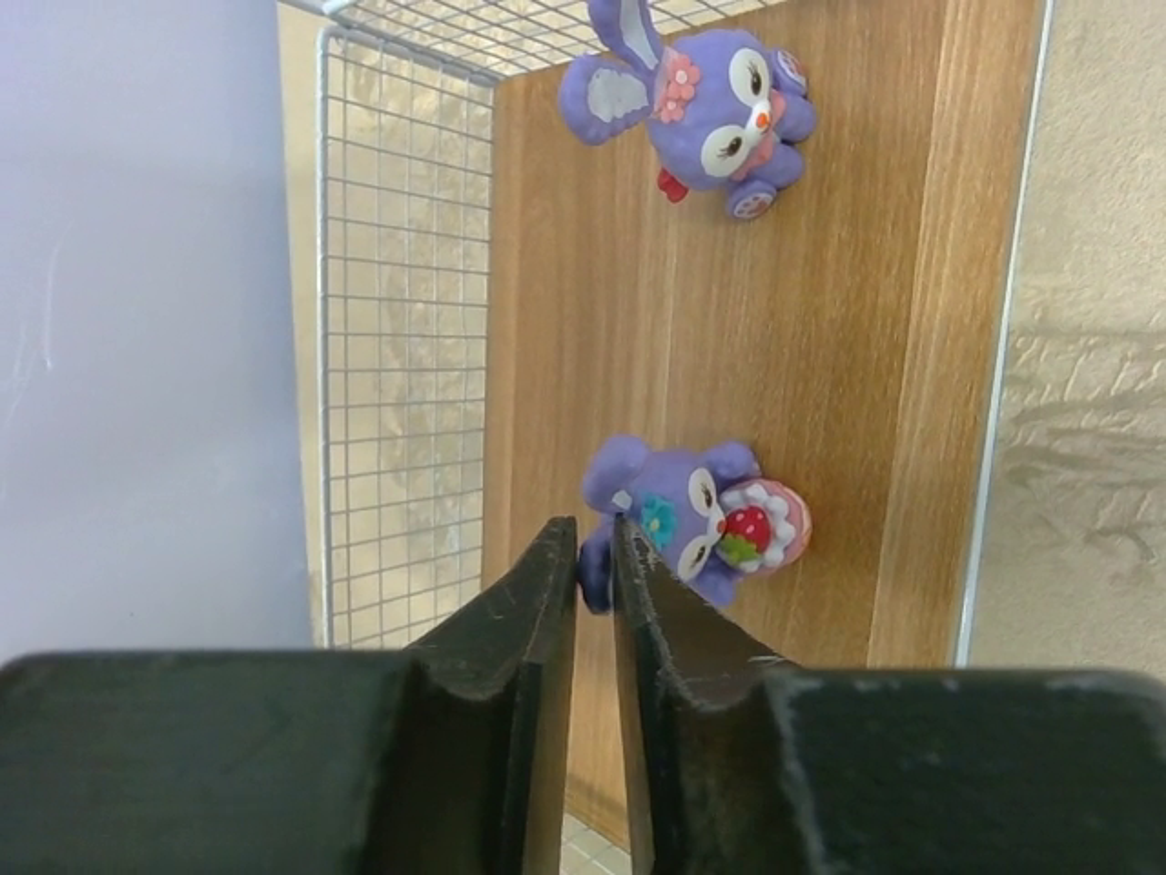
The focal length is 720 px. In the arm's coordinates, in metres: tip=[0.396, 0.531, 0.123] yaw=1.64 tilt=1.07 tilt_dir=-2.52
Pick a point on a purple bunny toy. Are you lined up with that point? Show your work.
Purple bunny toy: at (722, 104)
Where the gripper would land if lowered vertically: (725, 513)
Error right in the image ≈ 0.009 m
Error up in the image ≈ 0.097 m
Image right, in the arm's axes = (cos(yaw), sin(yaw)) = (cos(1.64), sin(1.64)) = (-0.069, 0.998)
Image up, in the arm's axes = (-sin(yaw), cos(yaw)) = (-0.998, -0.069)
Move = error right · image right + error up · image up = 0.009 · (-0.069, 0.998) + 0.097 · (-0.998, -0.069) = (-0.097, 0.002) m
Goal = tip + move = (0.396, 0.531) + (-0.097, 0.002) = (0.299, 0.533) m
Distance to move = √((-0.097)² + 0.002²) = 0.097 m
Lined up (within 0.02 m)? 0.097 ≥ 0.02, so no
